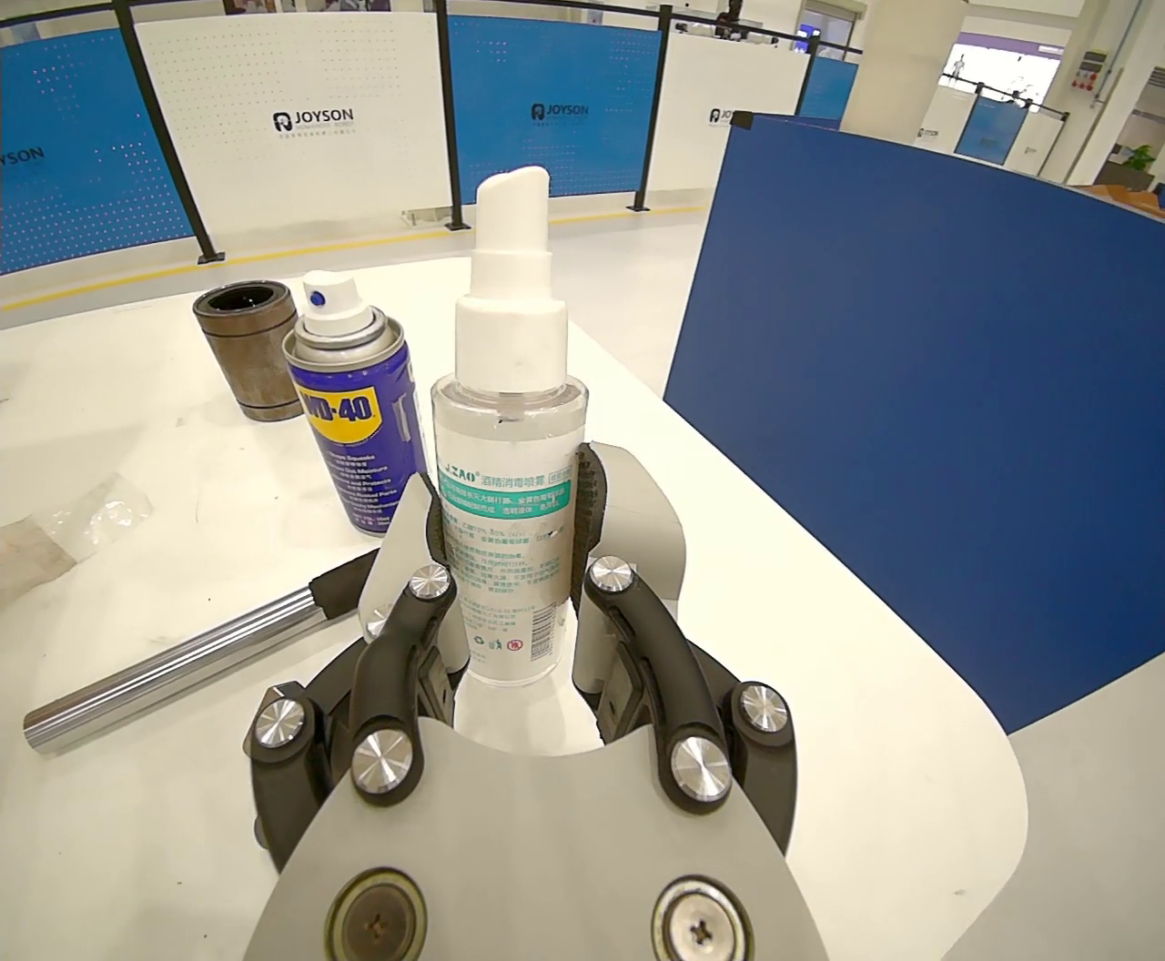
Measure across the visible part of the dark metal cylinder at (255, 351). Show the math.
Real span ≈ 8.4 cm
Edges: (237, 283), (274, 421)
Apparent span = √((274 − 237)² + (421 − 283)²) = 143 px
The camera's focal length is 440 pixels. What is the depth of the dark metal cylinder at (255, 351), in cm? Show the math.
Depth = focal length × real span ÷ apparent span = 440 × 8.4 ÷ 143 = 25.8 cm
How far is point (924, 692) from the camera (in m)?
0.169
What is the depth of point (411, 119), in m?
2.181
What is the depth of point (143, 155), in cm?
179.0
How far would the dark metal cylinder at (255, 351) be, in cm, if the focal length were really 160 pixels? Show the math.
Depth = focal length × real span ÷ apparent span = 160 × 8.4 ÷ 143 = 9.4 cm
